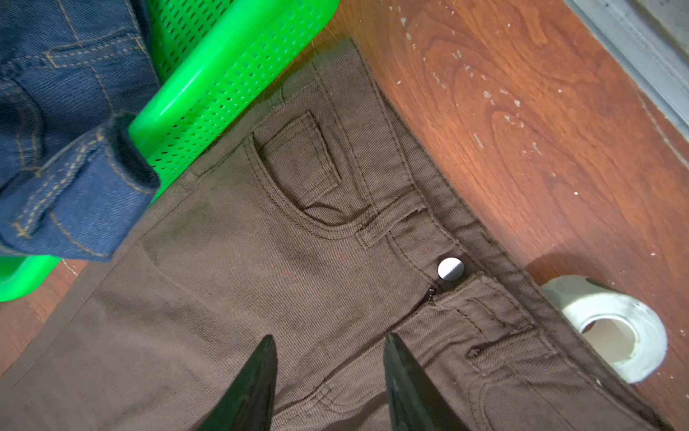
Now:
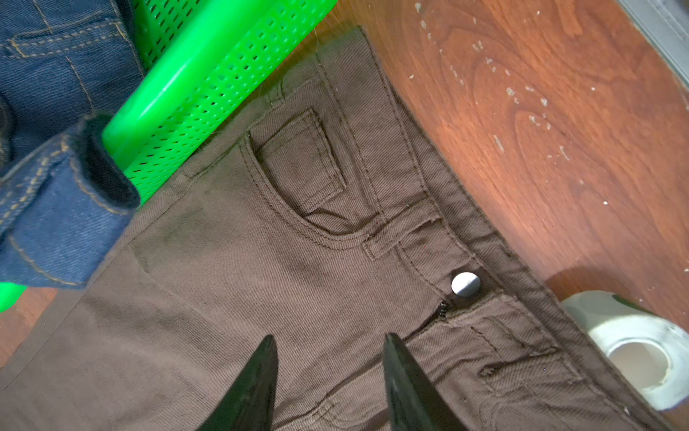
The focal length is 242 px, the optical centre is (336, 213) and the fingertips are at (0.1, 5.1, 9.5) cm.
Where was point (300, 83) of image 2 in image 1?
[299, 88]
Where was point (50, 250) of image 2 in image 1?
[84, 224]
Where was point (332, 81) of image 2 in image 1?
[327, 86]
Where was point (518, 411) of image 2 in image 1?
[504, 391]
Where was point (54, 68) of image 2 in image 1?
[80, 77]
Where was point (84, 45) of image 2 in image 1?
[108, 56]
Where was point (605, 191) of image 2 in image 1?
[575, 182]
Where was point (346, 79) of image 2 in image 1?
[340, 85]
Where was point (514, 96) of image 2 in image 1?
[491, 98]
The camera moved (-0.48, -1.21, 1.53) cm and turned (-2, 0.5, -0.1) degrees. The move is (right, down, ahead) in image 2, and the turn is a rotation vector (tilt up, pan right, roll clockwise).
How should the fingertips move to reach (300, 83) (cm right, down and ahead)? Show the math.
Same point in image 1: (299, 88)
Lens distortion: small
With the camera's turn undone = (299, 88) rotated by (2, -0.5, 0.1) degrees = (296, 77)
Parallax in y = 77 - 83 = -6 px, too small to triangulate
Estimated depth ≈ 17.0 cm
Right of the camera ≈ -2.5 cm
Down from the camera ≈ -8.5 cm
From the fingertips = (right, down, depth) - fingertips = (-2.5, -8.5, 17.0) - (0.1, 5.1, 9.5) = (-2.6, -13.6, 7.5) cm
Between the fingers? no
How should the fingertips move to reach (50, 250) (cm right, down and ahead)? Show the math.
Same point in image 1: (84, 224)
Lens distortion: small
With the camera's turn undone = (84, 224) rotated by (2, -0.5, 0.1) degrees = (80, 215)
Parallax in y = 215 - 250 = -35 px
Pixels from centre = 215 - 213 = 2 px
Depth = (focal length * move down - pixels from centre * move ahead) / parallax = (242 * (-1.21) - 2 * 1.53) / (-35) = (-292.82 - 3.06) / (-35) = -295.88 / (-35) = 8.5 cm
Right of the camera = (x - centre x) * depth / focal length = (50 - 336) * 8.5 / 242 = -10.0 cm
Down from the camera = (y - centre y) * depth / focal length = (250 - 213) * 8.5 / 242 = 1.3 cm
From the fingertips = (right, down, depth) - fingertips = (-10.0, 1.3, 8.5) - (0.1, 5.1, 9.5) = (-10.1, -3.8, -1.0) cm
Between the fingers? no
